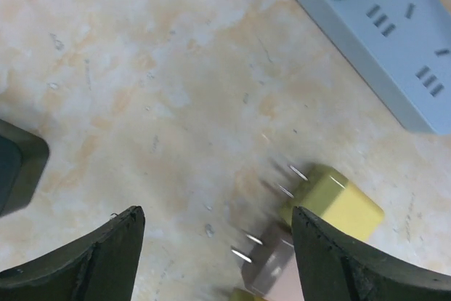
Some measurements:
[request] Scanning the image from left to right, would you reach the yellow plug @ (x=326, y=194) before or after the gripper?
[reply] After.
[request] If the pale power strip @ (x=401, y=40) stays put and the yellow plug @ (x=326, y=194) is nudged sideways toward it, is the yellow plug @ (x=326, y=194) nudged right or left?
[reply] Right.
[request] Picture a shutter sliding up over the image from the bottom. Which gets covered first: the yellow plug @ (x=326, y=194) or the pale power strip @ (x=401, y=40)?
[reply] The yellow plug.
